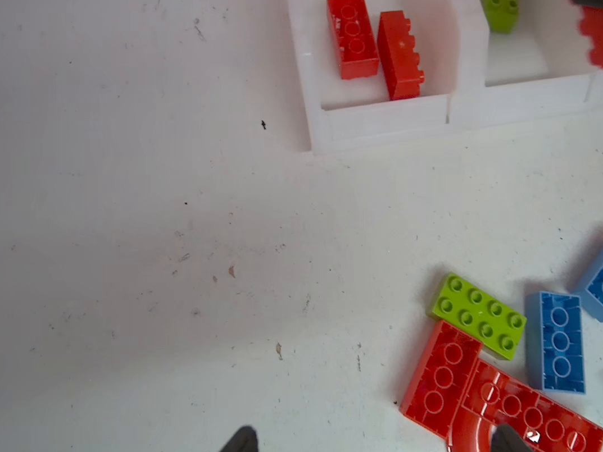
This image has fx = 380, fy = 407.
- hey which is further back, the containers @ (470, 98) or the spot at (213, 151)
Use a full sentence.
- Of the containers @ (470, 98) and the spot at (213, 151), the more distant from the viewpoint is the spot at (213, 151).
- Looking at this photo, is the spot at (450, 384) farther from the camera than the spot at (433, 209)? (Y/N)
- N
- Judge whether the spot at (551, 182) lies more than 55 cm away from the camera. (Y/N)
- N
